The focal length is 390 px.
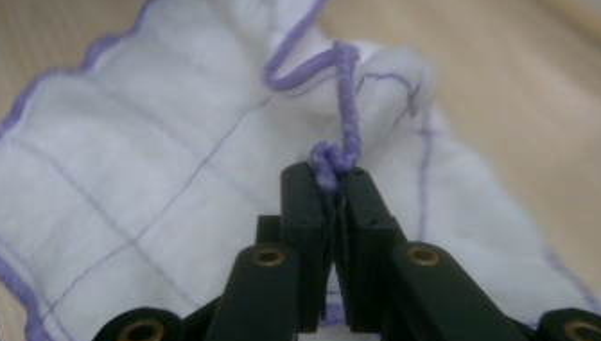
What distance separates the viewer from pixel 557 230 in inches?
6.14

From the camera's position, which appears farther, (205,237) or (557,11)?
(557,11)

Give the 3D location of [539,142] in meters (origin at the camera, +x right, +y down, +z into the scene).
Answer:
(0.103, -0.012, 0.172)

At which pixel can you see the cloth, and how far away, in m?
(130, 174), 0.157 m

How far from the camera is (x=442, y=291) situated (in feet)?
0.203

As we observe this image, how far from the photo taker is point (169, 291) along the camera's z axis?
0.139 m

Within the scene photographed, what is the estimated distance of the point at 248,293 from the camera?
6.1 cm

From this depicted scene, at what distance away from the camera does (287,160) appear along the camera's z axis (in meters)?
0.161

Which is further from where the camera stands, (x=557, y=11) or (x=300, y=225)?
(x=557, y=11)

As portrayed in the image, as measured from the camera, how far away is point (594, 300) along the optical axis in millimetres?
145

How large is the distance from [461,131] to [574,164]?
4.8 centimetres

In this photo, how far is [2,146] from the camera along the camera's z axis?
0.522 feet

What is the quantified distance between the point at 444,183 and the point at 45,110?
175mm

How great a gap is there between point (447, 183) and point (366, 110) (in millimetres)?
48

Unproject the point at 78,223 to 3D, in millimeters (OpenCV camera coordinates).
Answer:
(-87, 21, 148)

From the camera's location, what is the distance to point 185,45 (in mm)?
186

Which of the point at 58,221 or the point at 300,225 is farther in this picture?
the point at 58,221

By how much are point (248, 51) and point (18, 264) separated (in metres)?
0.129
